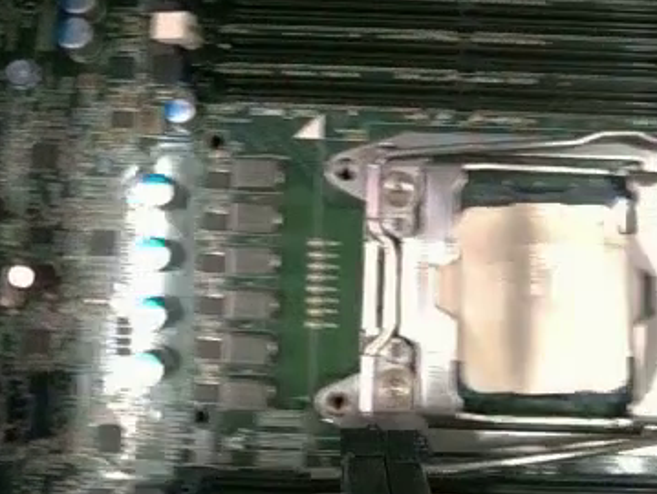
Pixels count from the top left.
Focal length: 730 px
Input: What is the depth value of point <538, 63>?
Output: approximately 18.0 cm
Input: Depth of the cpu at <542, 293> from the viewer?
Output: approximately 17.0 cm
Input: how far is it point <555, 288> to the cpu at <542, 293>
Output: approximately 0.3 cm
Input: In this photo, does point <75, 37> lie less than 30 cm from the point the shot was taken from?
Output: yes
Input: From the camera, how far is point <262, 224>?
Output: approximately 17.4 cm
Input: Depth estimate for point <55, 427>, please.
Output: approximately 17.9 cm
